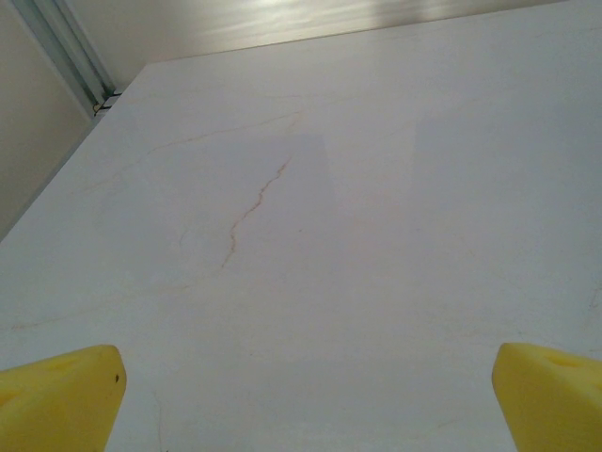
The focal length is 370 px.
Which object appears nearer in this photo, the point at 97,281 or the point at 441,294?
the point at 441,294

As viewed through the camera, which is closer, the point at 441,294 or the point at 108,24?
the point at 441,294

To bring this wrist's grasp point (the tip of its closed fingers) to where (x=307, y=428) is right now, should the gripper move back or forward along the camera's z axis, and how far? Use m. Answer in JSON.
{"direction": "forward", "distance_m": 0.054}

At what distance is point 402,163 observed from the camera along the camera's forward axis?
0.803 feet

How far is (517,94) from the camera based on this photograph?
272 millimetres

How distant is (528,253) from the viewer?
182mm

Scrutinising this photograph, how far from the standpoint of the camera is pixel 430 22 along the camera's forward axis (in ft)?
1.262

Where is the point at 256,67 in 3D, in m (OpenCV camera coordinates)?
(-0.047, -0.165, 0.386)

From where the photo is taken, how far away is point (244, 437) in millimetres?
150

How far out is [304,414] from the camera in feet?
0.498

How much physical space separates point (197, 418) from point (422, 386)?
0.317ft

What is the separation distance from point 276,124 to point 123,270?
16.2 cm

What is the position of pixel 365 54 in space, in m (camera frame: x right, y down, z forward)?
(0.063, -0.168, 0.361)

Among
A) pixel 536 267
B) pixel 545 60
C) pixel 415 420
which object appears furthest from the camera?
pixel 545 60

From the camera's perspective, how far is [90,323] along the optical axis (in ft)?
0.666

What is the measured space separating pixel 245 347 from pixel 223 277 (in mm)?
46

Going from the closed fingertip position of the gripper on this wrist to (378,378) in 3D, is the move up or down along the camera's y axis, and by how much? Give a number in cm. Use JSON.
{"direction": "down", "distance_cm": 3.0}

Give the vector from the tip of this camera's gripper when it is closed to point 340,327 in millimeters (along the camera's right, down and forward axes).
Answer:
(17, 13, 81)

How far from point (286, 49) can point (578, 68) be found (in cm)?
27.0

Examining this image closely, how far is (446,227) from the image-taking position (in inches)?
7.99

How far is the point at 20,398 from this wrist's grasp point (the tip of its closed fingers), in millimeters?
59

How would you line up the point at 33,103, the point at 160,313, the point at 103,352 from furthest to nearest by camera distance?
the point at 33,103
the point at 160,313
the point at 103,352

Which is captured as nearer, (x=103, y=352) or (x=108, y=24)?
(x=103, y=352)

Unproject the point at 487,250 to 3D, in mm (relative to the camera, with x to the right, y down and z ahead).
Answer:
(95, 13, 188)

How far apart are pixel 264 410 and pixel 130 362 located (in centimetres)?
7.5

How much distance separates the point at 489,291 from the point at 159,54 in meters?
0.441

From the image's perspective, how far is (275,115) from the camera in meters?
0.315
